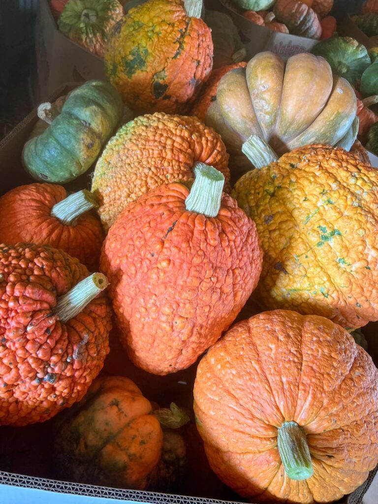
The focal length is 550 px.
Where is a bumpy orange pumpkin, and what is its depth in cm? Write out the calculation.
Position in the image: (179, 270)
Edge pixels: (150, 372), (210, 168)
Apparent size = √((210 - 150)² + (372 - 168)²) = 213 px
Real size ≈ 28.4 cm
Depth = focal length · real size / apparent size = 550 · 28.4 / 213 = 73.3 cm
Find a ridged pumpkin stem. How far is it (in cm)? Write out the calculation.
Position in the image: (294, 452)
Edge pixels: (287, 422), (302, 480)
Apparent size = √((302 - 287)² + (480 - 422)²) = 60 px
Real size ≈ 7.3 cm
Depth = focal length · real size / apparent size = 550 · 7.3 / 60 = 66.9 cm
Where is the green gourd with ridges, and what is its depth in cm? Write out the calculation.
Position in the image: (75, 134)
Edge pixels: (35, 179), (113, 88)
Apparent size = √((113 - 35)² + (179 - 88)²) = 120 px
Real size ≈ 20.9 cm
Depth = focal length · real size / apparent size = 550 · 20.9 / 120 = 95.8 cm
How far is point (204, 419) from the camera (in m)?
0.76
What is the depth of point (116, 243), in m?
0.76
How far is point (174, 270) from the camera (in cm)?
70.2
